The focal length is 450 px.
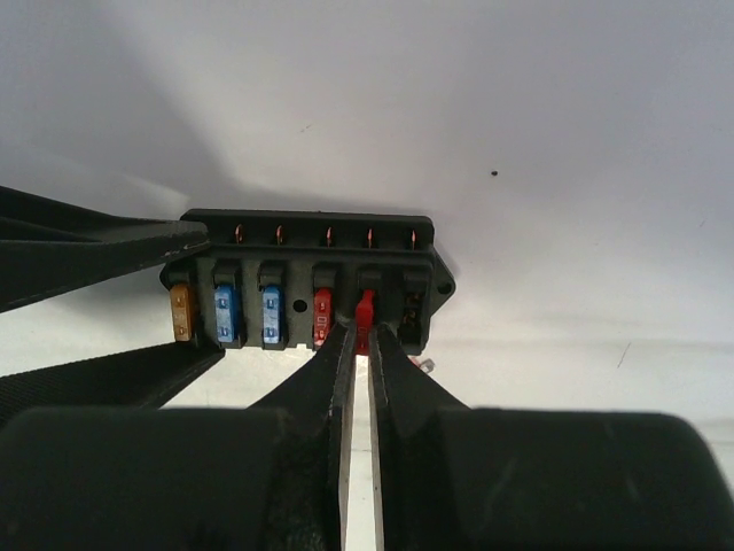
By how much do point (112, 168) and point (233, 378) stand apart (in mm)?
99

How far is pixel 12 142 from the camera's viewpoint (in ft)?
0.533

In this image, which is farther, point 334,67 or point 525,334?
point 525,334

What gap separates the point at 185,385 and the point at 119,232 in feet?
0.195

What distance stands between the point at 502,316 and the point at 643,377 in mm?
74

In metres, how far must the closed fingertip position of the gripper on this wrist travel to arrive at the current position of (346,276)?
0.021

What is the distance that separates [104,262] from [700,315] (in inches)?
8.71

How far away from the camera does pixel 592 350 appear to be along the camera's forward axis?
0.194 m

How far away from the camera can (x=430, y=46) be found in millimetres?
148

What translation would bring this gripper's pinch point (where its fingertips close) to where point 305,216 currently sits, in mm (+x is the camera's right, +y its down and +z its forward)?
(-18, -40, 14)

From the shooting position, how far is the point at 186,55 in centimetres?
15.0

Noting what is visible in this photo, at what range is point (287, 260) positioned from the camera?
0.158m

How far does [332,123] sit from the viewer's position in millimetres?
158

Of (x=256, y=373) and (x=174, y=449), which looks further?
(x=256, y=373)

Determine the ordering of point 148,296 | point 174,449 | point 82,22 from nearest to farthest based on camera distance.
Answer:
point 174,449 < point 82,22 < point 148,296

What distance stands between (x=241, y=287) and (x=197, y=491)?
5.42 inches

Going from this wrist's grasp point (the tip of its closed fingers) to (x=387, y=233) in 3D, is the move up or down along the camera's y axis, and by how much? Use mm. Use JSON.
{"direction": "up", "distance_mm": 34}

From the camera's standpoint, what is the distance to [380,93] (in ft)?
0.505

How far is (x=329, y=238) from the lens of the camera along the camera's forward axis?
0.162m

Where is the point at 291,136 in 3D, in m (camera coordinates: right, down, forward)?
(-0.028, -0.051, 0.160)

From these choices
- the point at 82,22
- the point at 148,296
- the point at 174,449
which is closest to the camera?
the point at 174,449

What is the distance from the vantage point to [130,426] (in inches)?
1.28

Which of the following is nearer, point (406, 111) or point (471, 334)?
point (406, 111)

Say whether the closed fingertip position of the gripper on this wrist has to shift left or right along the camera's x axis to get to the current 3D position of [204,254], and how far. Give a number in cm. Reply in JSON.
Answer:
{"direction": "left", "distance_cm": 5.3}

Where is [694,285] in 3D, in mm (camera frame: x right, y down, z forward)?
(132, 3, 181)

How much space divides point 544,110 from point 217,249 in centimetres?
12.5

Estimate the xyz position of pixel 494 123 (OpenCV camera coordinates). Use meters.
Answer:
(0.044, -0.054, 0.157)
